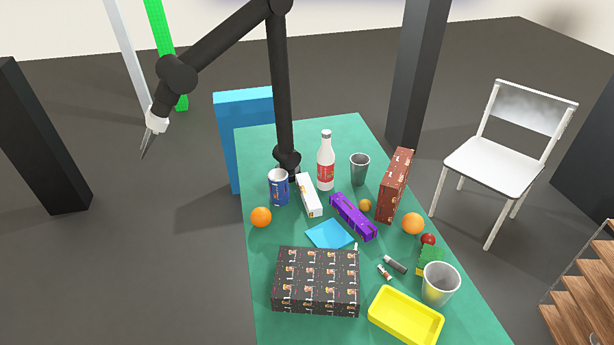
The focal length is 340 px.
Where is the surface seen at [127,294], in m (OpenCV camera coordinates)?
(-0.993, 0.674, 1.887)

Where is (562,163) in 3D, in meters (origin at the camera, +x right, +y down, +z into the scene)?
(1.797, -0.060, 2.398)

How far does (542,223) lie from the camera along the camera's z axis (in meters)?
2.232

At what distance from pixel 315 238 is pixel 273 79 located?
1.626 ft

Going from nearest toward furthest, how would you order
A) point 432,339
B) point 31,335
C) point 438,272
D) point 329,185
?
1. point 432,339
2. point 438,272
3. point 329,185
4. point 31,335

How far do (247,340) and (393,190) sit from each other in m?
1.177

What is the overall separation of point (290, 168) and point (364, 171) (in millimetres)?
260

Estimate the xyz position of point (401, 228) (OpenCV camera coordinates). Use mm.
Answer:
(298, 176, 1076)

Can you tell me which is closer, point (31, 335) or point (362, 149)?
point (362, 149)

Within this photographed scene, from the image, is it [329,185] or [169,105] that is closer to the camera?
[169,105]

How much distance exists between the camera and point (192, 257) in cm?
206.6

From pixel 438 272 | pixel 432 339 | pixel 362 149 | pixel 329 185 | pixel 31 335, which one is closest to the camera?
pixel 432 339

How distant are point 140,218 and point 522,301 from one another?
236.5cm

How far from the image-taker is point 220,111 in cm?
204.1

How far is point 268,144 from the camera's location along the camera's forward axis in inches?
56.60

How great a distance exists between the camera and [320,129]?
1516 mm

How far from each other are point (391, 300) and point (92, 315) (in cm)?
168.4

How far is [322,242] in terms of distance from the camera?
1.030 meters

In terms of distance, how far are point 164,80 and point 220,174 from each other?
1.932 meters

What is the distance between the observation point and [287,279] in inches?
34.14

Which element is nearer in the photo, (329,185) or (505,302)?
(329,185)

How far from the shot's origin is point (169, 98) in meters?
0.806

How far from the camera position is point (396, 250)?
1010 mm
